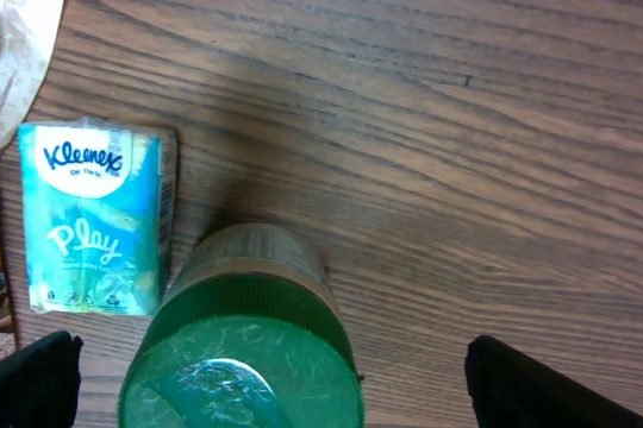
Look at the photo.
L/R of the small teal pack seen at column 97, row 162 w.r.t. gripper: left
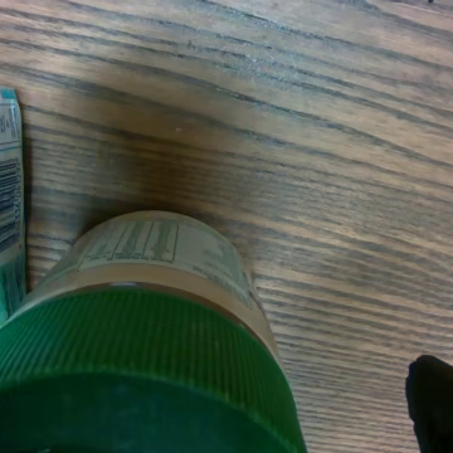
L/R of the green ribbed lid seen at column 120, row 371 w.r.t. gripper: left
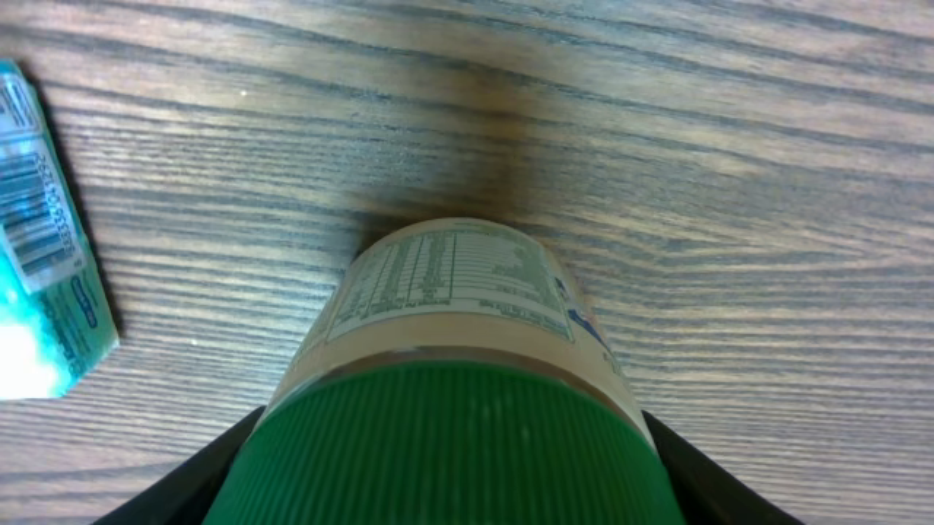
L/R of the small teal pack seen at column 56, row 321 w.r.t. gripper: left
